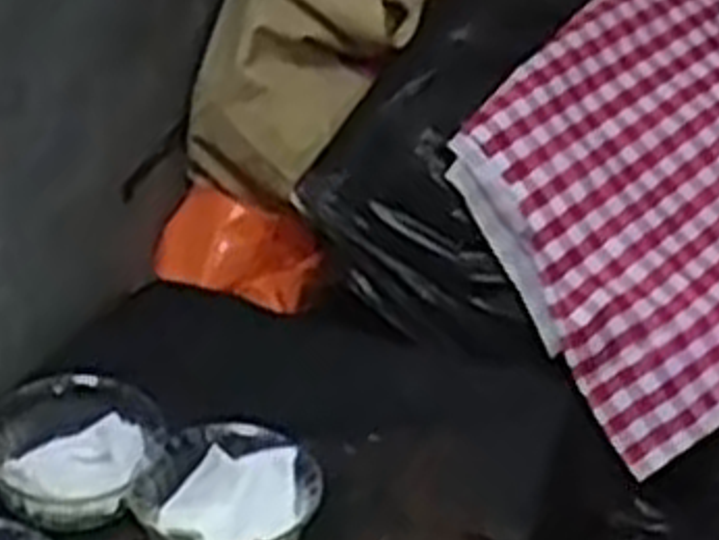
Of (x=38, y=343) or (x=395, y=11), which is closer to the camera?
(x=38, y=343)

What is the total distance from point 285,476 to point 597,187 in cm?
32.4

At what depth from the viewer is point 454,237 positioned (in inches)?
40.43

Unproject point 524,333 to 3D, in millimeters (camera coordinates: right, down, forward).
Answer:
(116, 45, 1030)

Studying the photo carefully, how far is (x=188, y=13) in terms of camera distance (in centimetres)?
117.6

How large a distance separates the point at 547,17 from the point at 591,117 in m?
0.085

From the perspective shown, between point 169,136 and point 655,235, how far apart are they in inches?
15.87

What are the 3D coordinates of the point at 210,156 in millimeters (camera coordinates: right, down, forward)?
(-121, -93, 1204)

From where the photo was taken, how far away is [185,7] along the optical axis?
3.848ft

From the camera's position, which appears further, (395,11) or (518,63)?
(395,11)

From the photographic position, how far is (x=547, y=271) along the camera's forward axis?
3.320 ft

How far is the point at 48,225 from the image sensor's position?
1.025 metres

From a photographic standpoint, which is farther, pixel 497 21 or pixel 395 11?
pixel 395 11

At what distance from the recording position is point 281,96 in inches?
45.16

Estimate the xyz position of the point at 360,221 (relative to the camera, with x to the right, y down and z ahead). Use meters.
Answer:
(0.001, -0.035, 1.062)

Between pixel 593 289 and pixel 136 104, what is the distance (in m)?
0.378

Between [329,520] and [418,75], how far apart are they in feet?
1.118

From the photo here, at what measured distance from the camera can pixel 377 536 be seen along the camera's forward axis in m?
0.908

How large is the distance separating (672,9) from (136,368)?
51.4 centimetres

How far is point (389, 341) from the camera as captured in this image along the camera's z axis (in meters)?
1.095

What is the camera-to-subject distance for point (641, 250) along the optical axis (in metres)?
1.049
